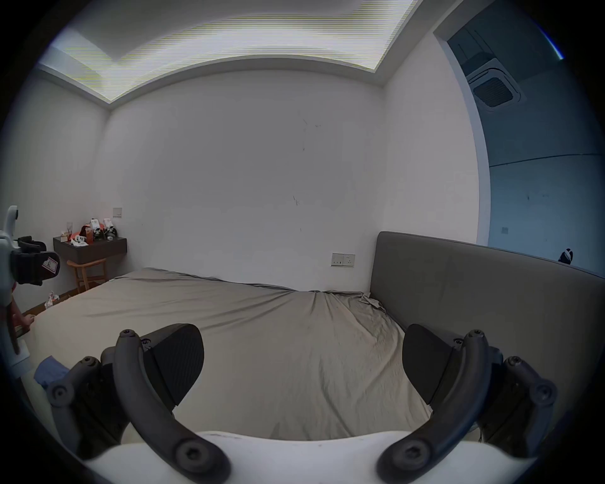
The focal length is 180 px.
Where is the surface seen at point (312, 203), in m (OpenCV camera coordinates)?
(0.071, -0.278, 1.241)

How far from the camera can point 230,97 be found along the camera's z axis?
1076 mm

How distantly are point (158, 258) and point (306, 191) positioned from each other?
1371 millimetres

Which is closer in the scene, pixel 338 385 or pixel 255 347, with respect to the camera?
pixel 338 385

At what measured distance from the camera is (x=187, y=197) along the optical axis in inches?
46.26

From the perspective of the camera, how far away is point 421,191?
84.5 centimetres

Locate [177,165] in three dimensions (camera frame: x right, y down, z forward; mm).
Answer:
(-1009, -621, 1130)

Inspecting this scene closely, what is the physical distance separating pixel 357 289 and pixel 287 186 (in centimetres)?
94.6

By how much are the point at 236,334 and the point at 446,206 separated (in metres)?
1.13

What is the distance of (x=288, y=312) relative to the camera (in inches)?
37.45

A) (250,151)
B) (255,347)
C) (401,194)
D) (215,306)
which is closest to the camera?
(255,347)

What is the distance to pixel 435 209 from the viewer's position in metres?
0.74

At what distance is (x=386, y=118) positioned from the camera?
1167 millimetres

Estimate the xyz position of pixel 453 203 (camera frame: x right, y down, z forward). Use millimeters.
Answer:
(688, -178, 611)

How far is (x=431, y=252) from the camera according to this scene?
0.67 metres

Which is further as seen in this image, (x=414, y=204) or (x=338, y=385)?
(x=414, y=204)

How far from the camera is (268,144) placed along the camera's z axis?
116.5 cm

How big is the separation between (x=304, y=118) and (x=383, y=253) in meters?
1.15

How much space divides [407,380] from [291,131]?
61.56 inches

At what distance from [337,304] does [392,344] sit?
0.48m

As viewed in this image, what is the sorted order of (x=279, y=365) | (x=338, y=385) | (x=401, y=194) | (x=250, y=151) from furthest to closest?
1. (x=250, y=151)
2. (x=401, y=194)
3. (x=279, y=365)
4. (x=338, y=385)

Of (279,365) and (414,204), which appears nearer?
(279,365)

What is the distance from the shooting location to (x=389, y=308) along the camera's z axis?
3.182 ft
